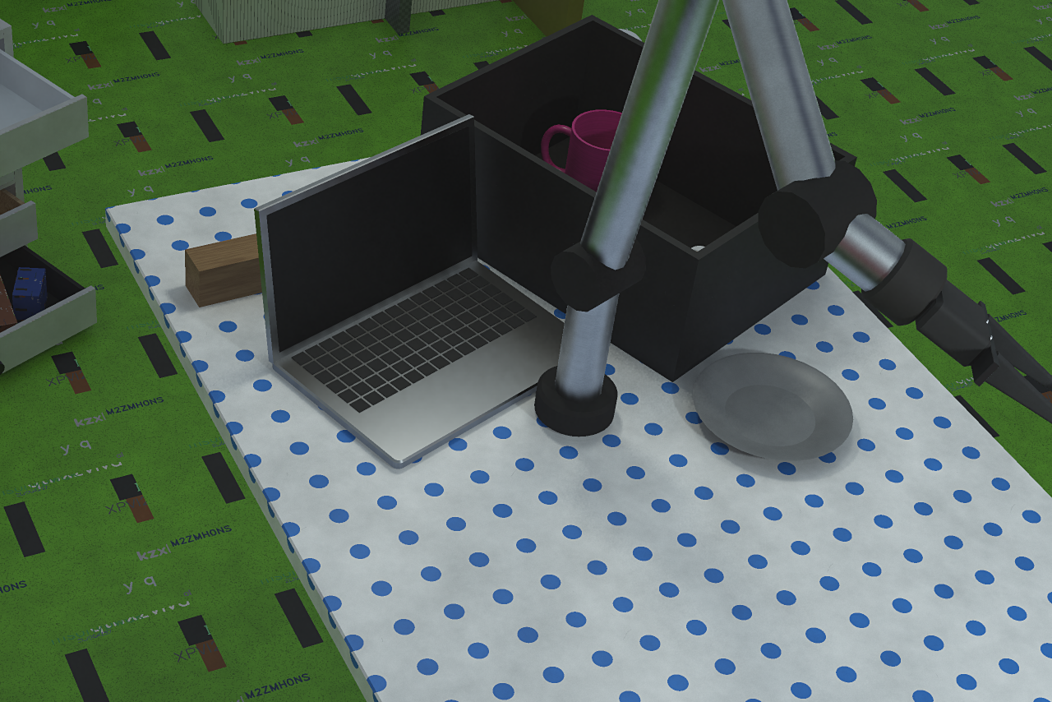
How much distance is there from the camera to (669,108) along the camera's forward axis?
170.3 centimetres

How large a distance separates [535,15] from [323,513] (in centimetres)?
280.8

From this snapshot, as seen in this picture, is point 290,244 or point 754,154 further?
point 754,154

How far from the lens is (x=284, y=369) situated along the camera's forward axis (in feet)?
6.51

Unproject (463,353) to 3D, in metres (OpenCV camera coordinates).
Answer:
(-0.069, 0.002, 2.036)

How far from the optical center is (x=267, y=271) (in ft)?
6.34

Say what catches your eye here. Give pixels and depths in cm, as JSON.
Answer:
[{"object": "plate", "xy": [772, 406], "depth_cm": 203.9}, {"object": "laptop", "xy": [398, 299], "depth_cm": 209.6}]

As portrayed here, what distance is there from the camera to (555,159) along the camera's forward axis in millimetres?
2364

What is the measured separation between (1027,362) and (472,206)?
0.76 metres

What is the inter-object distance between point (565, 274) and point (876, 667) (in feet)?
1.59

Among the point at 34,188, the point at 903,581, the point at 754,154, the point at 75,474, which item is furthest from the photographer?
the point at 34,188

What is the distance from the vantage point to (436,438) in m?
1.93

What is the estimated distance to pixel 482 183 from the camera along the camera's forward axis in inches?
83.82

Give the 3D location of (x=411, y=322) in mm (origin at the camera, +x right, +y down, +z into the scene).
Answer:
(-127, -31, 2066)

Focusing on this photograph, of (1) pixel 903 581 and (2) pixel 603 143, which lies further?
(2) pixel 603 143

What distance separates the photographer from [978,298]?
3.84 m

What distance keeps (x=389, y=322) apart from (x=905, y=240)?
0.72m

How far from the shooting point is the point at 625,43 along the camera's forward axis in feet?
7.51
